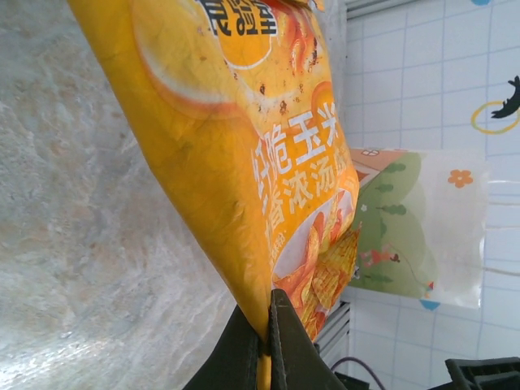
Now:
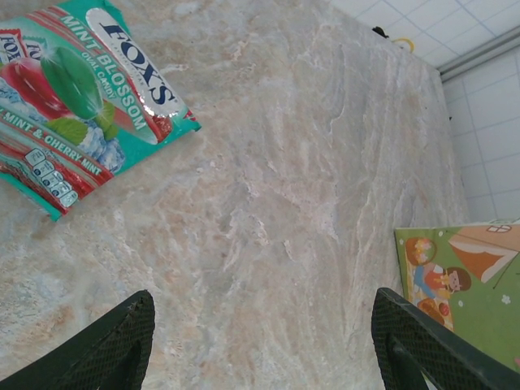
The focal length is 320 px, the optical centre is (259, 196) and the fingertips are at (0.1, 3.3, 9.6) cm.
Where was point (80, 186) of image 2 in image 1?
out of view
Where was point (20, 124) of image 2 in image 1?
out of view
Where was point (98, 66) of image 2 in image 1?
out of view
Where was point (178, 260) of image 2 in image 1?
[68, 131]
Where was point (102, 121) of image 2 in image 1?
out of view
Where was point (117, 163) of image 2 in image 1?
out of view
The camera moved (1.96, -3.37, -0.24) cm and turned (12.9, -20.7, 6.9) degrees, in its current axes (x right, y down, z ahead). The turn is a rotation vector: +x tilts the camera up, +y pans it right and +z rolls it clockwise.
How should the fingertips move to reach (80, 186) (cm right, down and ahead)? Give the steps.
Match in image 1: out of view, so can't triangulate
Depth by eye ≈ 22.2 cm
Right of the camera ≈ -12.6 cm
Down from the camera ≈ -0.7 cm
From the fingertips = (right, down, depth) − fingertips = (-12.6, -0.7, 22.2) − (0.1, 3.3, 9.6) = (-12.7, -4.0, 12.6) cm
Between the fingers? no
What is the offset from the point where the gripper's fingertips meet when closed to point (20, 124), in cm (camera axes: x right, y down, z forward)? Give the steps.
Match in image 1: out of view, so can't triangulate
Depth by eye ≈ 19.9 cm
Right of the camera ≈ -15.1 cm
Down from the camera ≈ -4.5 cm
From the fingertips = (right, down, depth) − fingertips = (-15.1, -4.5, 19.9) − (0.1, 3.3, 9.6) = (-15.2, -7.8, 10.3) cm
Between the fingers? no
